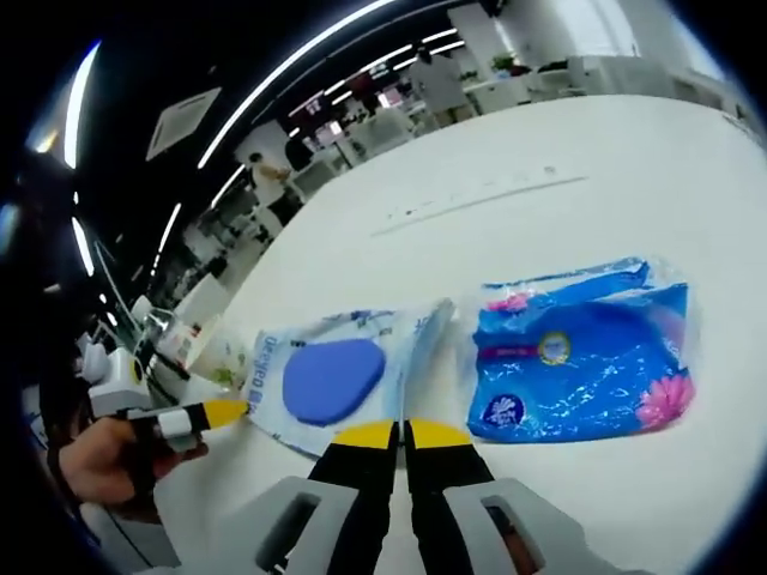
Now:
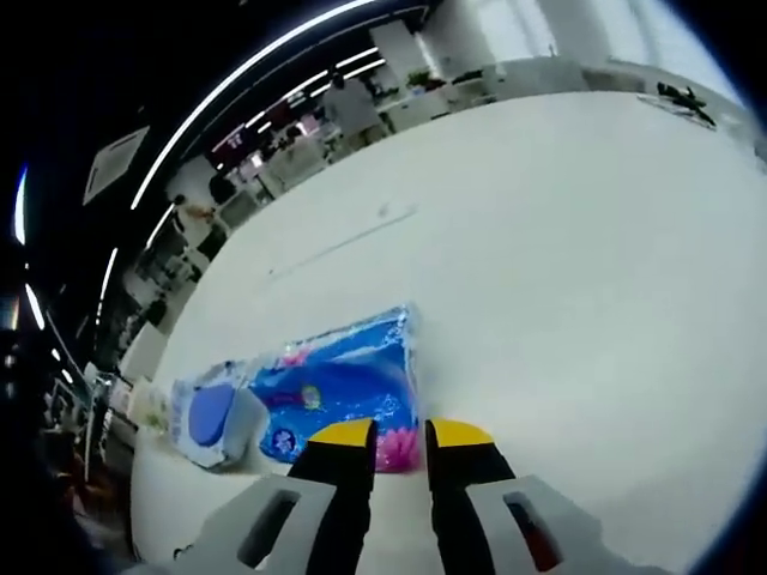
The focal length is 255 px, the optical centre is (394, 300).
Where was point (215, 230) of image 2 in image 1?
[288, 193]
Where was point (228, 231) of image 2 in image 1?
[302, 196]
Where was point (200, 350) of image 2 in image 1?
[297, 295]
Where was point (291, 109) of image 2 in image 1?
[373, 80]
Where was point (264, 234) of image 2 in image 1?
[372, 184]
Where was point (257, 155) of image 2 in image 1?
[334, 123]
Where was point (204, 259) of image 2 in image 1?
[274, 219]
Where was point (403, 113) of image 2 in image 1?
[489, 95]
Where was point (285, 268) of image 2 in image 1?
[430, 211]
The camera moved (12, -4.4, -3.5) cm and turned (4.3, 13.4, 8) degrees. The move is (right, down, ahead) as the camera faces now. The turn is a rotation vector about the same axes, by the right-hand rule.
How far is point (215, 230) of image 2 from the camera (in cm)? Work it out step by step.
Same point in image 1: (288, 193)
Lens distortion: too large to triangulate
Depth ≈ 248.7 cm
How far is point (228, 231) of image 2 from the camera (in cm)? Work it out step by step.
Same point in image 1: (302, 196)
Lens distortion: too large to triangulate
Depth ≈ 204.9 cm
